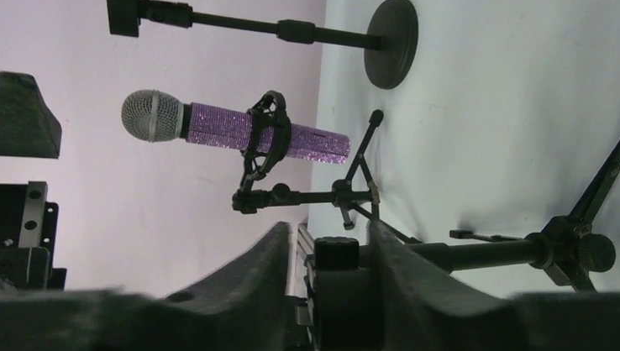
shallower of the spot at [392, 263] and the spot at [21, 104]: The spot at [392, 263].
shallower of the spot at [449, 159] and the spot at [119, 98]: The spot at [449, 159].
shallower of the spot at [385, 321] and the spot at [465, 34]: The spot at [385, 321].
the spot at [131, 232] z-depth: 745 mm.
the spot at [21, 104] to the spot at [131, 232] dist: 603 mm.
